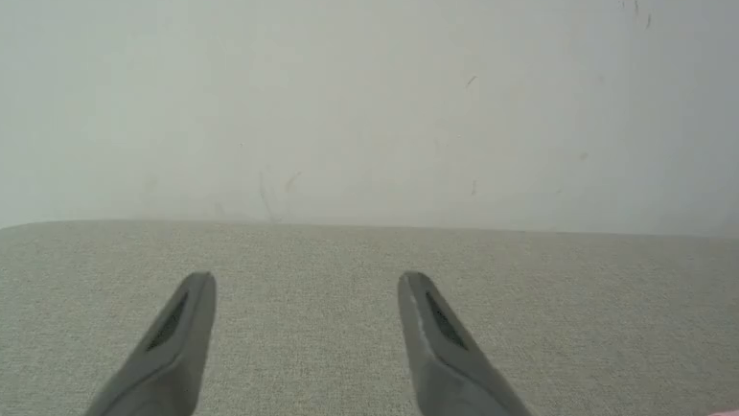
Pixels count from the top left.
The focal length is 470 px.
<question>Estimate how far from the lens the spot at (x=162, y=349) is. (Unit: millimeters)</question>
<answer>Close to 78 mm.</answer>
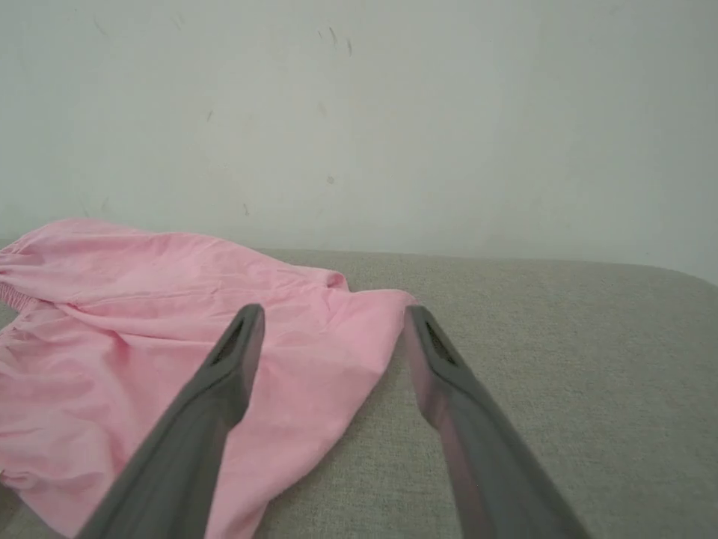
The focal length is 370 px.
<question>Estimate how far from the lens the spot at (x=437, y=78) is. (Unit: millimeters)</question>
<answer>Close to 416 mm.</answer>
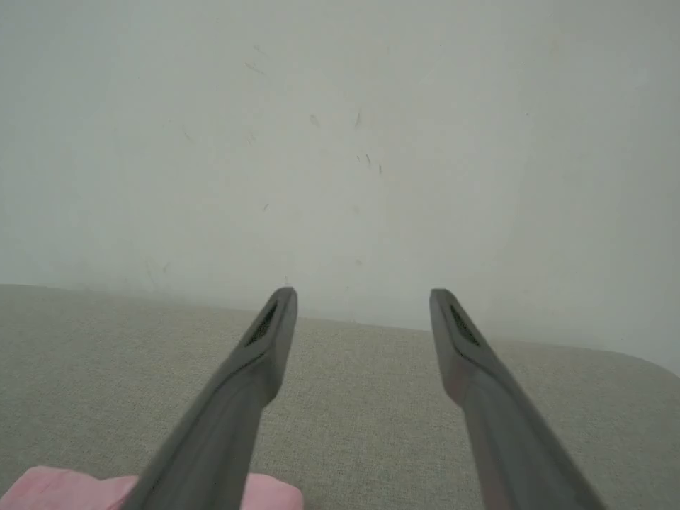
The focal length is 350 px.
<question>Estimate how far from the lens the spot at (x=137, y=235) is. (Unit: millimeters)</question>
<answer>Close to 637 mm.</answer>
